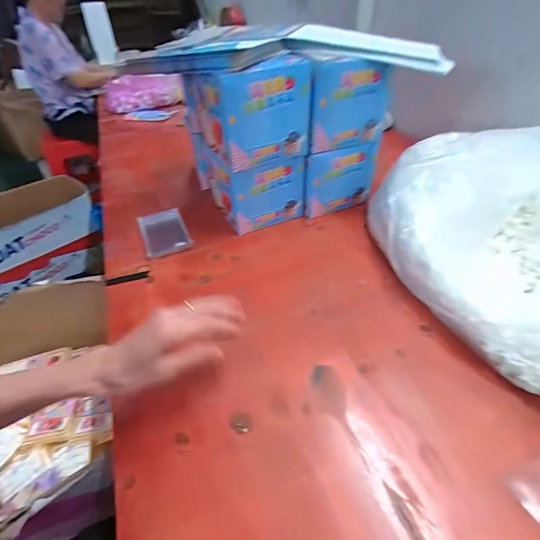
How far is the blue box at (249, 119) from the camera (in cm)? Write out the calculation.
Endpoints: (187, 99), (312, 69)
Physical span ≈ 22.2 cm
Apparent span = √((312 − 187)² + (99 − 69)²) = 129 px
Focal length ≈ 310 px
Distance from the camera = focal length × physical span / apparent span = 310 × 22.2 / 129 = 53.3 cm
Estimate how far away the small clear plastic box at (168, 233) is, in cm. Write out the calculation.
Endpoints: (142, 241), (186, 227)
Physical span ≈ 9.0 cm
Apparent span = √((186 − 142)² + (241 − 227)²) = 46 px
Distance from the camera = focal length × physical span / apparent span = 310 × 9.0 / 46 = 60.7 cm
